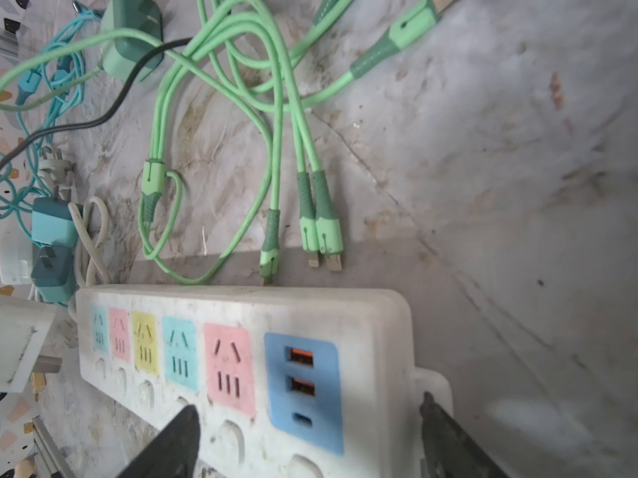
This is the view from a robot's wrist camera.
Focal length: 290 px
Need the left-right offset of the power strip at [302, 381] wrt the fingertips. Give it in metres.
0.004 metres left
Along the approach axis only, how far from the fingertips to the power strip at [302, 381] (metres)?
0.006 metres
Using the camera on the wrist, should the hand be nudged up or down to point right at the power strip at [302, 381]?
Up
